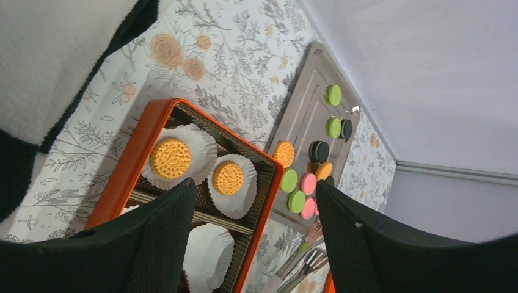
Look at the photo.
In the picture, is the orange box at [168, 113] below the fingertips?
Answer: no
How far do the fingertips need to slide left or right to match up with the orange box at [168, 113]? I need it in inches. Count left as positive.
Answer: +3.5
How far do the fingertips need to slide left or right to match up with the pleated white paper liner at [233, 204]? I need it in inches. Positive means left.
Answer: +1.5
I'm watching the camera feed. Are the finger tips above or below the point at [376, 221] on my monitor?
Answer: above
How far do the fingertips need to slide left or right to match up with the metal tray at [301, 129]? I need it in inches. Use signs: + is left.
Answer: -3.2
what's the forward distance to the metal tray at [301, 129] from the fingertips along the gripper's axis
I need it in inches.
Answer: 11.0
